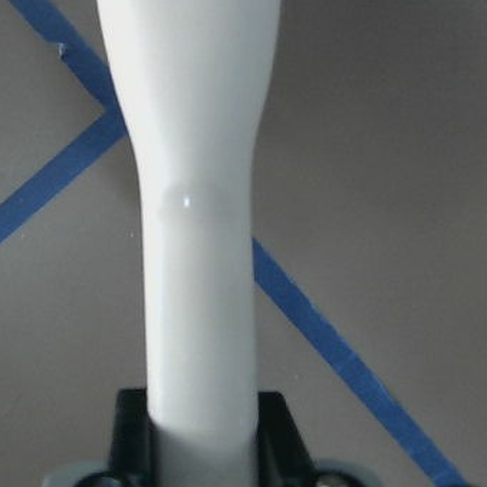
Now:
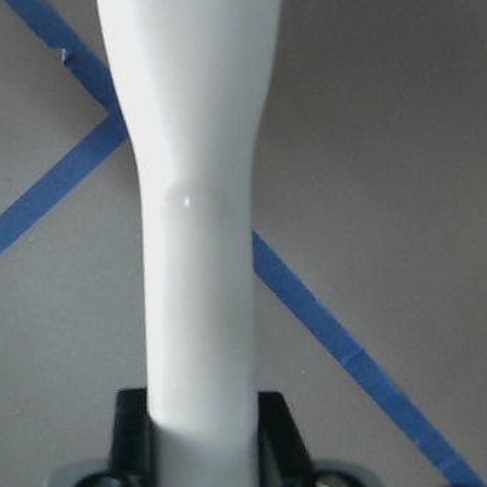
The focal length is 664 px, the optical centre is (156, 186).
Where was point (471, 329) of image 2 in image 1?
[468, 338]
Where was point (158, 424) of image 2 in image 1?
moved
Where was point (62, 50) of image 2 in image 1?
[59, 45]
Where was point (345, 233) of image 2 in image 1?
[342, 237]
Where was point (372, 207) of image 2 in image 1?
[371, 212]
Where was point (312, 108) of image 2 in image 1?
[312, 110]
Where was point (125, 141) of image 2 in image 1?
[123, 139]
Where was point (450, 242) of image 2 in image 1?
[448, 249]
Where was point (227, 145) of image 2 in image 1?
[225, 146]
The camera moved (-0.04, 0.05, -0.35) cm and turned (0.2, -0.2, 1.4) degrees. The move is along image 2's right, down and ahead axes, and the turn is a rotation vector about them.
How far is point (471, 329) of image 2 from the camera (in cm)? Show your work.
Same point in image 1: (468, 338)
Lens distortion: small
With the camera's turn undone = (468, 338) rotated by (-0.2, 0.2, -1.4) degrees = (475, 333)
Shift in x = 475 - 471 = 4 px, too small to triangulate
Depth by eye ≈ 24.1 cm
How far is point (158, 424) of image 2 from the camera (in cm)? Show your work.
Same point in image 1: it moved, so can't triangulate
Depth by eye ≈ 13.5 cm
